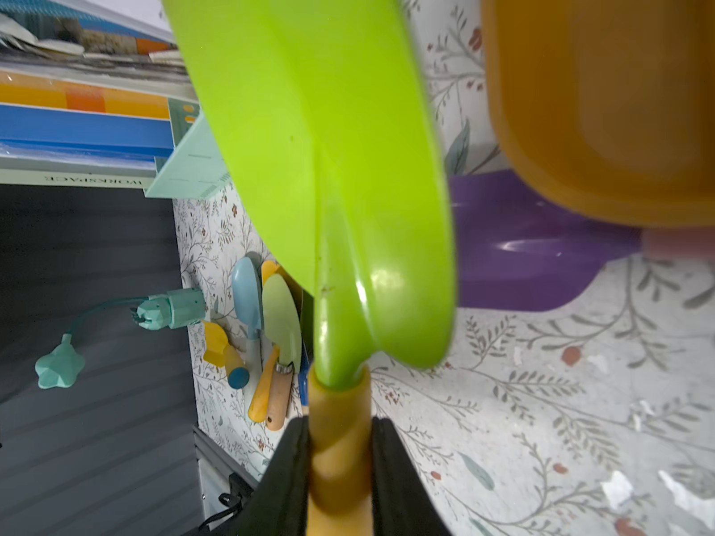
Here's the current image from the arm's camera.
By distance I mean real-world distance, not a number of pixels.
Between the point at (145, 500) and the point at (8, 381), the distance is 33 cm.
By my estimate, the point at (156, 203) is 62 cm from the camera.
The point at (187, 169) has a depth from the camera of 35 cm.
In this image, the depth of the point at (101, 67) is roughly 24 cm.
Measured from the camera, the point at (8, 381) is 47 cm away.
The point at (145, 500) has a depth from the camera of 60 cm.
